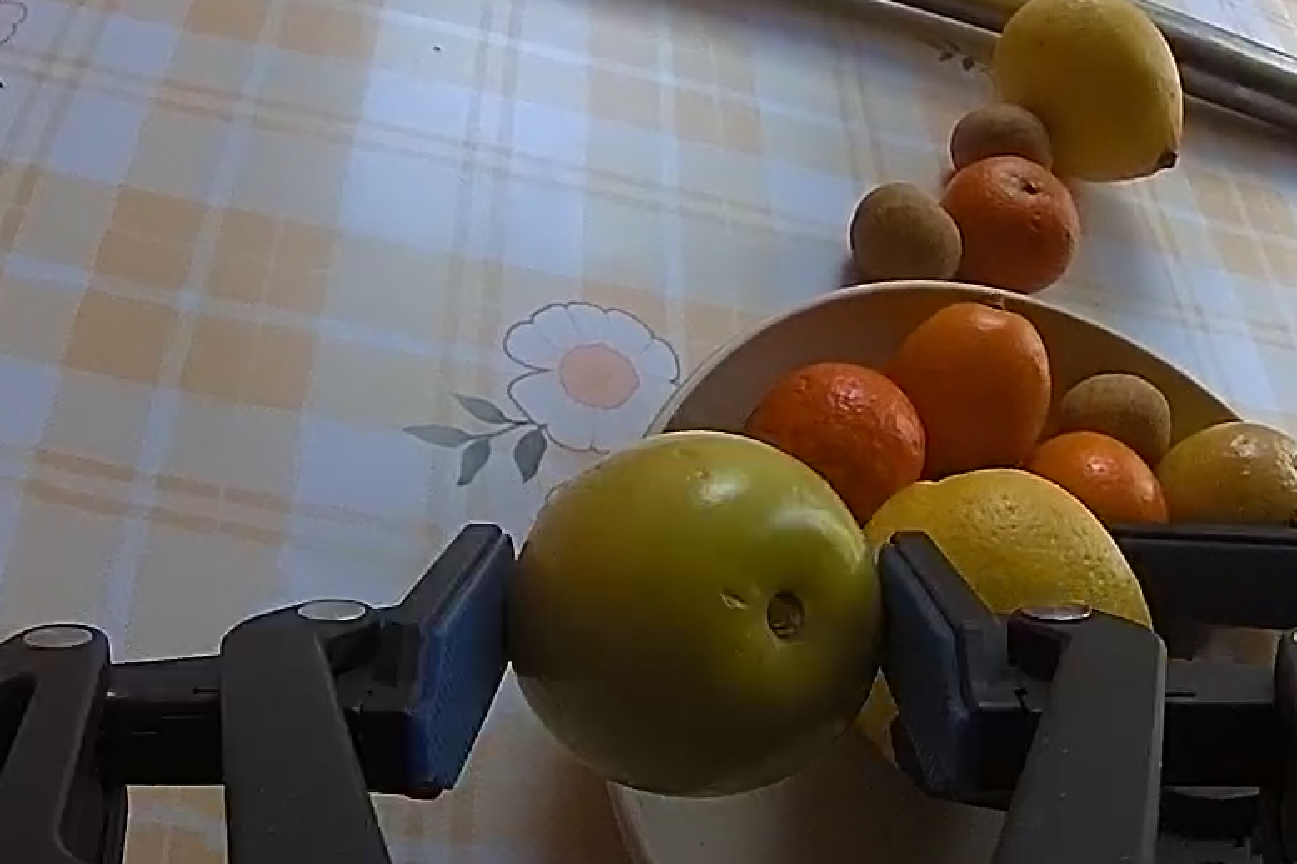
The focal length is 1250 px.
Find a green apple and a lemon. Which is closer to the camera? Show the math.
Green apple: at (697, 589), depth ≈ 12.8 cm
Lemon: at (1087, 62), depth ≈ 34.6 cm
Depths: 12.8 < 34.6
Answer: green apple
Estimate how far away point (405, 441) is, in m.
0.239
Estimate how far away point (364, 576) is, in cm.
21.7
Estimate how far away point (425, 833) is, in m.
0.189
